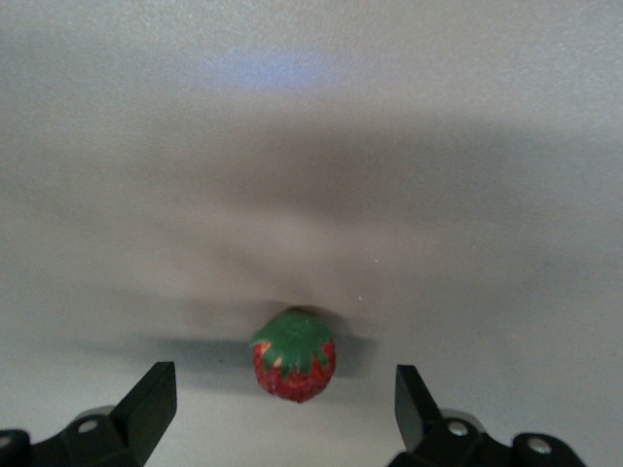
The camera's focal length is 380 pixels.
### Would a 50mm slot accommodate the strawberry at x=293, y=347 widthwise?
Yes.

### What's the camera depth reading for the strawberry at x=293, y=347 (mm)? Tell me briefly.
About 134mm.

